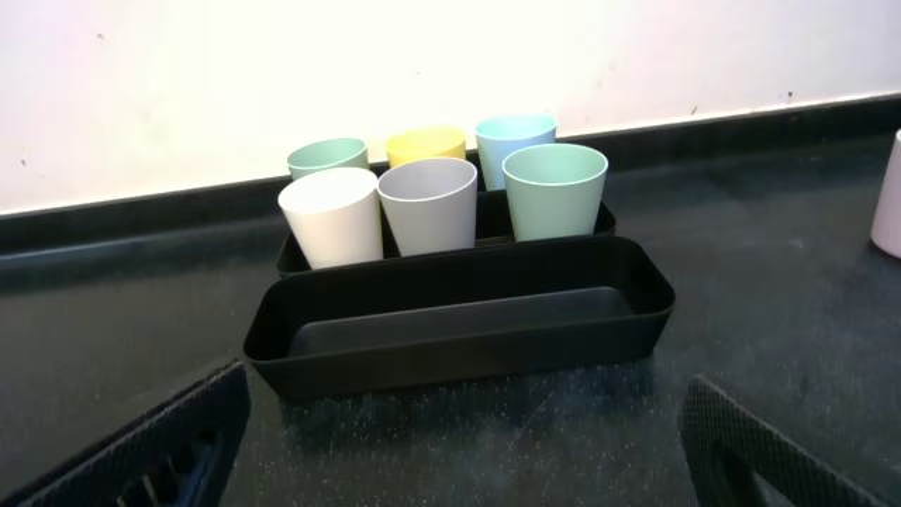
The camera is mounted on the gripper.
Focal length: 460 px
So which is further, the black tray at 537,304 or the yellow cup?
=> The yellow cup, by depth.
The yellow cup at 442,135 is how far from the black tray at 537,304 (millimeters)?
=> Estimated: 191 mm.
Estimate the physical length of the black tray at 537,304 from the picture. I need it in millimeters.
=> 265 mm end to end.
